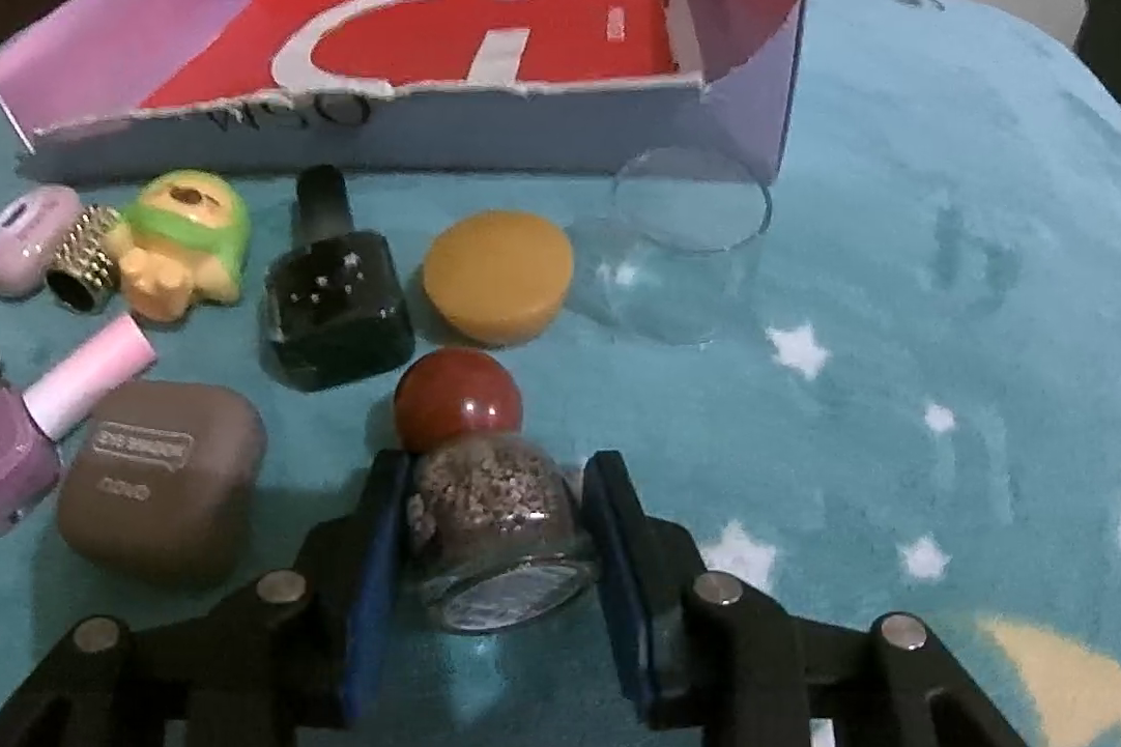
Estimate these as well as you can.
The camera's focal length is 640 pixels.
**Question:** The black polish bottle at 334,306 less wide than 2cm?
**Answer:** no

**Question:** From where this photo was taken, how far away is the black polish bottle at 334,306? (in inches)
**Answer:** 5.8in

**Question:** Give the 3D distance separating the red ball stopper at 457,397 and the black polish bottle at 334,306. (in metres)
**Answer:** 0.045m

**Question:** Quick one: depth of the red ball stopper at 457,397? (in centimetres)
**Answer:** 11.8cm

